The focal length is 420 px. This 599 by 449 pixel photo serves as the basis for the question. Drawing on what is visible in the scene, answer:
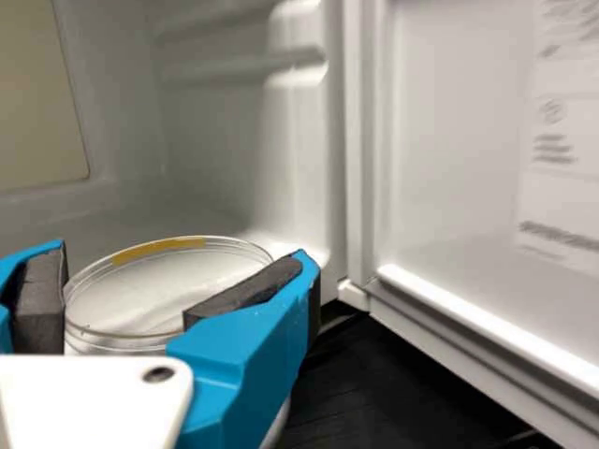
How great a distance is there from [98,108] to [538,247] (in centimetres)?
41.9

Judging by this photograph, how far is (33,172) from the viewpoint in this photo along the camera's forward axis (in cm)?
41.8

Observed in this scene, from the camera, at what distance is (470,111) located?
196mm

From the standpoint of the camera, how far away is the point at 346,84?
261 mm

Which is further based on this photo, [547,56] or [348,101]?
[348,101]

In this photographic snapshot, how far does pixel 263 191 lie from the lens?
356mm

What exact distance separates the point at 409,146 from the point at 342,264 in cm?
11.2

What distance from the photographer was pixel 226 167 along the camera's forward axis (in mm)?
396

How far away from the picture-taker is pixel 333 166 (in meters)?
0.284

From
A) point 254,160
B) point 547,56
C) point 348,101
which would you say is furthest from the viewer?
point 254,160

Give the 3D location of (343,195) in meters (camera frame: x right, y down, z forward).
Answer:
(0.034, -0.021, 0.293)

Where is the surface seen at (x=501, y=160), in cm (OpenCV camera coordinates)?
(9.2, -2.9, 18.9)

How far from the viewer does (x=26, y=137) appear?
40.6cm

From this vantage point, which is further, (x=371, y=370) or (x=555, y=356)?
(x=371, y=370)

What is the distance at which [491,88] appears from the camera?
0.185 m

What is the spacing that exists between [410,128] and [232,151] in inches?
7.49

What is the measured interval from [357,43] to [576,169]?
0.452ft
